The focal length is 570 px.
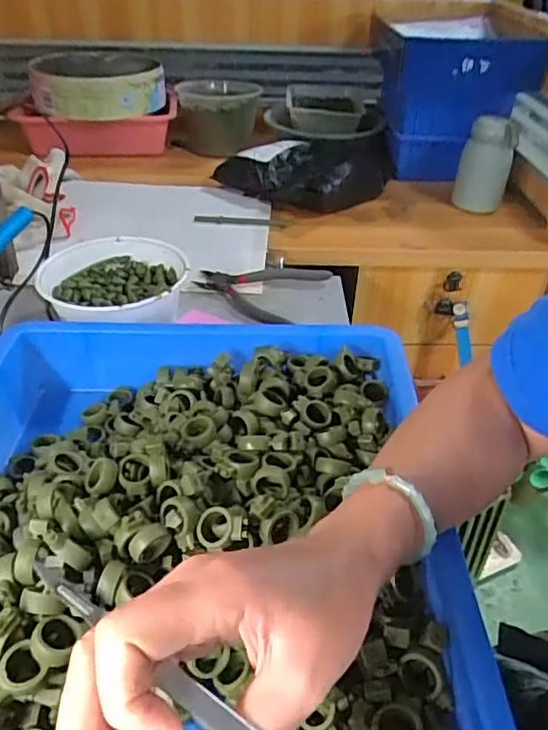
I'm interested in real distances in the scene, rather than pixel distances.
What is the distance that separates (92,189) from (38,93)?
0.957ft

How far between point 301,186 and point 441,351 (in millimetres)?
366

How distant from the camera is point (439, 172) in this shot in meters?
1.04

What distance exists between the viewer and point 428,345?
97.0cm

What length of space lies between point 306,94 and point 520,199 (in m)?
0.55

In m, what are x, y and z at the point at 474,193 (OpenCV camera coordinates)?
(0.329, -0.282, 0.936)

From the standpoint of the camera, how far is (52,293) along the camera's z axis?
66.2 centimetres

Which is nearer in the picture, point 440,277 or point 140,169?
point 440,277

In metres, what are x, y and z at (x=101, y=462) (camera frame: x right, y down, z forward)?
(-0.123, 0.070, 0.407)

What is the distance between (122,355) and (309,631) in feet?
1.31

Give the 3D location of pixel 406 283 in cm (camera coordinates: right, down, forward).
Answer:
(20.7, -12.6, 88.8)

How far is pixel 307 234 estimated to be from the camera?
0.89 m

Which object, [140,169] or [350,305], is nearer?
[350,305]

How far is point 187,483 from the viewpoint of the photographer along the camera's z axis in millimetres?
382

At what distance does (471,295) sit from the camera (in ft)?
2.93

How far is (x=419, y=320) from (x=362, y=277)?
0.450 feet

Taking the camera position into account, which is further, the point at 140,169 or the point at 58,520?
the point at 140,169

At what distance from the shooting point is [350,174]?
920mm

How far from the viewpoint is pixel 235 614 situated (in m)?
0.21

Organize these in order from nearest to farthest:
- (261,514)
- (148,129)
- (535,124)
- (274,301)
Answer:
(261,514)
(274,301)
(535,124)
(148,129)

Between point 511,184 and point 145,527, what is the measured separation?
0.85m

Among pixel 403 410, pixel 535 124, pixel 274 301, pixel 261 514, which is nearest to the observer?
pixel 261 514

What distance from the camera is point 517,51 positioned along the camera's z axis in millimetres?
893
